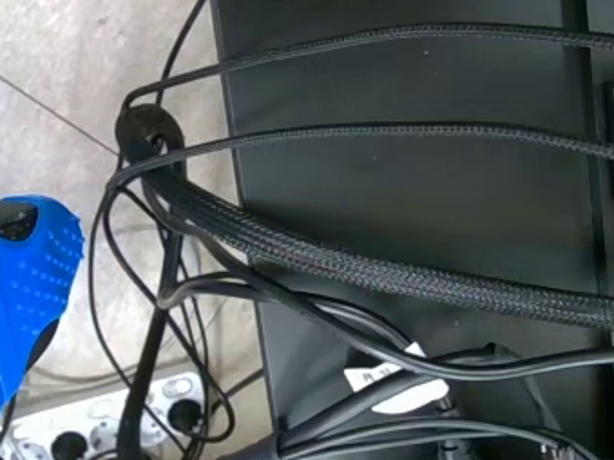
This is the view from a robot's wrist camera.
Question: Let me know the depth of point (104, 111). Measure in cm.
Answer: 89.0 cm

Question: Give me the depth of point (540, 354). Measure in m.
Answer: 0.331 m

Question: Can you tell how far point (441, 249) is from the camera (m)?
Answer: 0.314 m

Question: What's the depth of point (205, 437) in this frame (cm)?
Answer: 94.6 cm

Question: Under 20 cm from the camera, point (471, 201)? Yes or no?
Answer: no

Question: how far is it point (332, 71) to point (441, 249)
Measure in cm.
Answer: 9.1 cm

